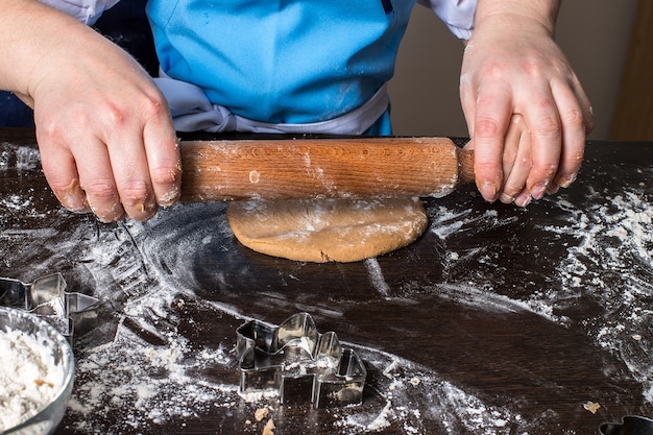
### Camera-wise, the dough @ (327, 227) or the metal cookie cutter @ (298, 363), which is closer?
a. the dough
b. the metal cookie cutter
b

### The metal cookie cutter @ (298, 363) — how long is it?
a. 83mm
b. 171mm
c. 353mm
a

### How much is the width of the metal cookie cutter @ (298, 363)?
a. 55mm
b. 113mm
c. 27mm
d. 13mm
a

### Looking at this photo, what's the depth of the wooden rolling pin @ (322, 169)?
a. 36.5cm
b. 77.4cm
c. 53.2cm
b

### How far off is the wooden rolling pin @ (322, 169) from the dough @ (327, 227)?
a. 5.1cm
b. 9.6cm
b

